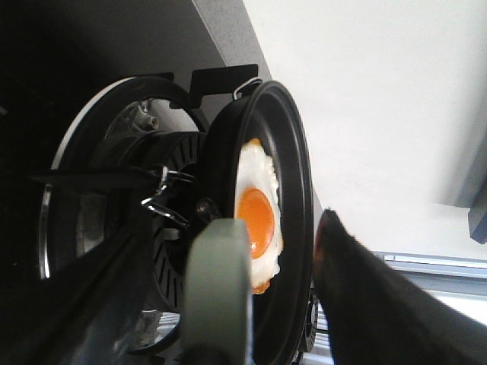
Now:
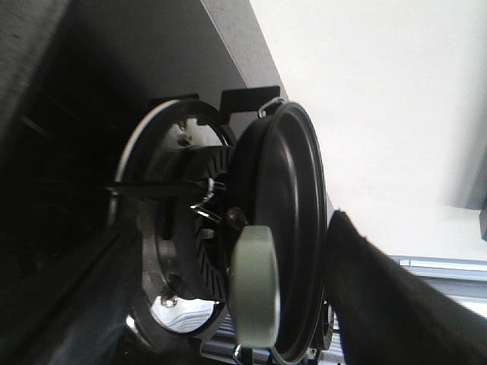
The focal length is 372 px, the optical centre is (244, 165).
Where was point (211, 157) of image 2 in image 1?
[178, 144]
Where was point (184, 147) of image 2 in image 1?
[147, 132]
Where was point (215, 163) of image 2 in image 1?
[183, 151]
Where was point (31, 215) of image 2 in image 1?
out of view
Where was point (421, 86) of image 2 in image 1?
[416, 76]
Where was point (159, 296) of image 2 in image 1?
hidden
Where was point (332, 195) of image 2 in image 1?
[319, 189]
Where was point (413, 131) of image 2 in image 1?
[405, 125]
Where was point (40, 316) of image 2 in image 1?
on the gripper
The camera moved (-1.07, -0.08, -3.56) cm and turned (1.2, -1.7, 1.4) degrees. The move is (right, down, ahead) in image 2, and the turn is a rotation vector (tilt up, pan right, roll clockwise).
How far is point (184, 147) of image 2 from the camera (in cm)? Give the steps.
In image 1: (147, 132)
Lens distortion: small
Corrected for the turn = (147, 132) rotated by (-1.2, 1.7, -1.4) degrees = (158, 142)
Shift in x = 158 - 184 = -26 px
Pixels from centre = 158 - 244 = -86 px
Depth = (focal length * move right - pixels from centre * move ahead) / shift = (372 * (-1.07) - (-86) * (-3.56)) / (-26) = (-398.04 - 306.16) / (-26) = -704.2 / (-26) = 27.1 cm
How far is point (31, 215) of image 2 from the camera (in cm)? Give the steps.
In image 1: out of view, so can't triangulate
Depth by eye ~ 17.0 cm
